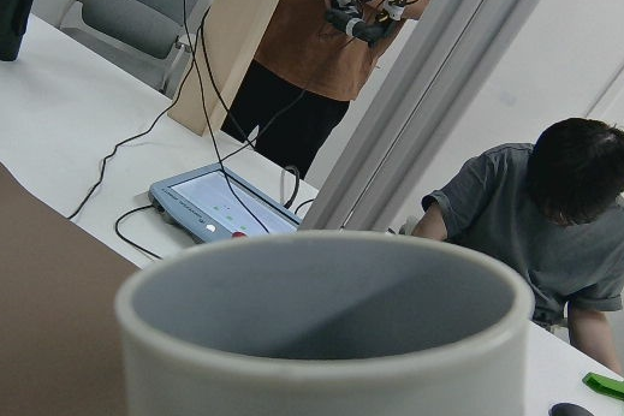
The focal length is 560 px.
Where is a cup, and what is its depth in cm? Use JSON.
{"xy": [372, 349], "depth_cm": 17.5}
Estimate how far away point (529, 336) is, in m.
1.076
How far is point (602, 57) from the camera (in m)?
2.025
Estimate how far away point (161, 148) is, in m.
1.049
